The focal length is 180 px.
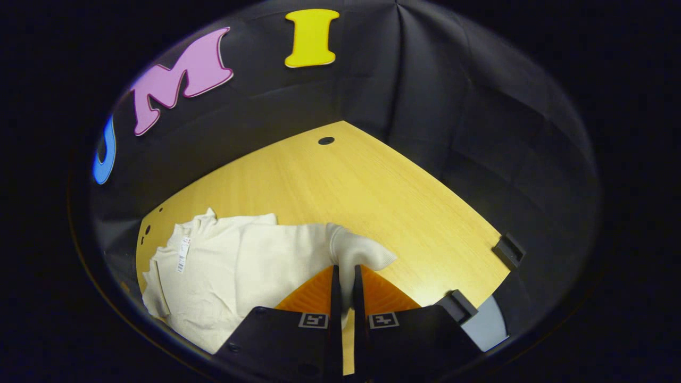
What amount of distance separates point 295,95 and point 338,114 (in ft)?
0.70

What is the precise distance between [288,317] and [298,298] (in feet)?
0.09

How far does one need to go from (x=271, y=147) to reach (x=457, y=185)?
762 millimetres

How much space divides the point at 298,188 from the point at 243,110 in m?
0.34

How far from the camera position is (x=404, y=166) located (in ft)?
1.29

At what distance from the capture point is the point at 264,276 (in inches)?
8.77

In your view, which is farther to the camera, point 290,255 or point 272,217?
point 272,217

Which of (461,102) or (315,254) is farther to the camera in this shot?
(461,102)

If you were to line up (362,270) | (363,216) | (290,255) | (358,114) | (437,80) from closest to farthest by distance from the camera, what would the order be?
(362,270), (290,255), (363,216), (437,80), (358,114)

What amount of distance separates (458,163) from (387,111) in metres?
0.38

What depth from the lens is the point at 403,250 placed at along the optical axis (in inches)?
9.67

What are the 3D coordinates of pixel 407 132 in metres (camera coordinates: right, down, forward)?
(0.274, -0.296, 0.623)

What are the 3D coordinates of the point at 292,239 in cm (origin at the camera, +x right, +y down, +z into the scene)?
(-8.5, 8.6, 27.7)

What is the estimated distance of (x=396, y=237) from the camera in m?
0.27

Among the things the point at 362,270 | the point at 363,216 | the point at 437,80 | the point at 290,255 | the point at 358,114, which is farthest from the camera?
the point at 358,114

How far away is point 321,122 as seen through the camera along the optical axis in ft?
2.02

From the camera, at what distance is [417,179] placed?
35.7 centimetres

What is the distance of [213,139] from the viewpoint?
410 millimetres

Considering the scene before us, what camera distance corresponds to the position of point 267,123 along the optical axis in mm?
492

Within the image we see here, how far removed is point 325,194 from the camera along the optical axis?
0.36 meters

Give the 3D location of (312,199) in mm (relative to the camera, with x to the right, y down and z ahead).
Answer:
(-61, 9, 350)

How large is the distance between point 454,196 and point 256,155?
2.002 feet

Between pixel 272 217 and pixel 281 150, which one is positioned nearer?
pixel 272 217
